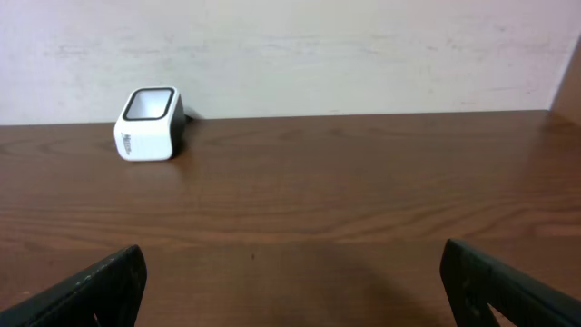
Distance from the fingertips to the white scanner at (149,124): 41.6 cm.
